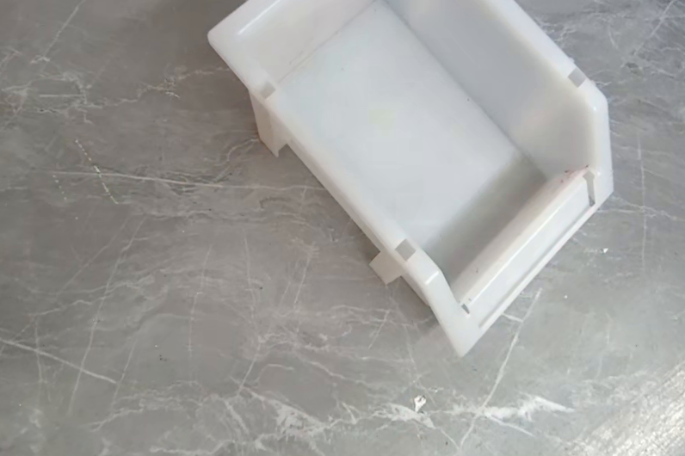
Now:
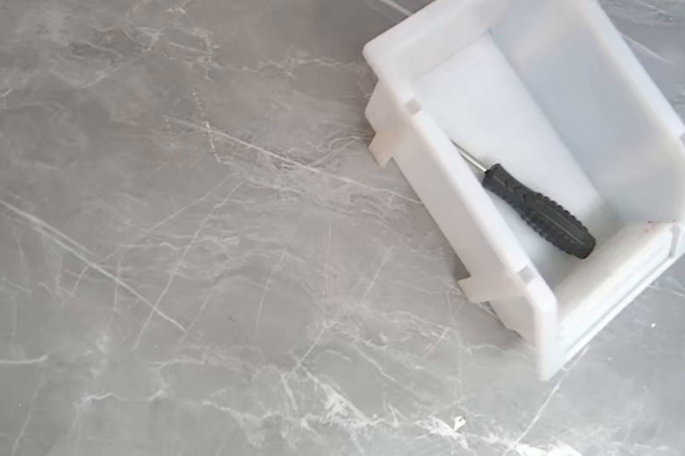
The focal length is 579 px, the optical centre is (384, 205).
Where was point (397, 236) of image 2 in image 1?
[317, 230]
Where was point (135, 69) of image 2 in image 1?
[10, 132]
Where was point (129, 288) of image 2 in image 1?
[51, 356]
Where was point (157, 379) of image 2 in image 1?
[100, 439]
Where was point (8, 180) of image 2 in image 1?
out of view
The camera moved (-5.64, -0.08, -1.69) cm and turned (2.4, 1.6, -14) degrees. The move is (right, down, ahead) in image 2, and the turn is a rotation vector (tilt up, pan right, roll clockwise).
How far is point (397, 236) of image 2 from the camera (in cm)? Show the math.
Same point in image 1: (317, 230)
Lens distortion: small
Corrected for the turn = (317, 230) rotated by (-2.4, -1.6, 14) degrees = (294, 235)
Parallax in x = 294 - 397 = -103 px
Pixels from centre = 294 - 384 = -90 px
Depth = (focal length * move right - pixels from centre * move ahead) / parallax = (579 * (-5.64) - (-90) * (-1.69)) / (-103) = (-3265.56 - 152.1) / (-103) = -3417.66 / (-103) = 33.2 cm
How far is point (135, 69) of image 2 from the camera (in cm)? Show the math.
Same point in image 1: (10, 132)
Lens distortion: small, but non-square pixels can throw off triangulation
Estimated depth ≈ 32.4 cm
